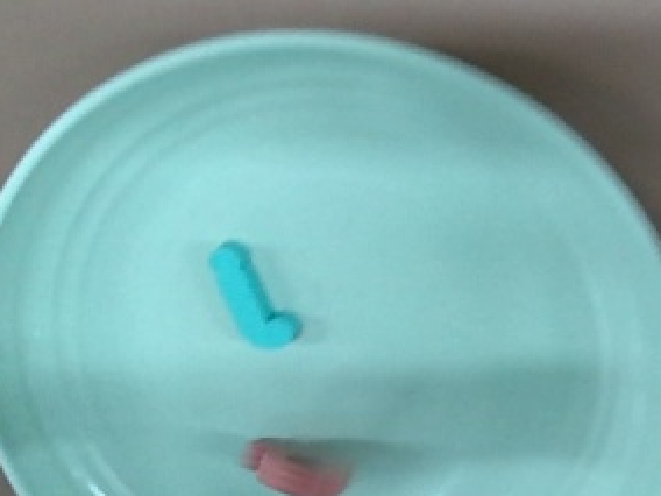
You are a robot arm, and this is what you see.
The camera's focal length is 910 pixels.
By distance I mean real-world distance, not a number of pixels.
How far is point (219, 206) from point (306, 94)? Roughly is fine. roughly 0.04m
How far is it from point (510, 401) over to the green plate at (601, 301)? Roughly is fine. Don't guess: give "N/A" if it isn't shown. I get 0.04m.
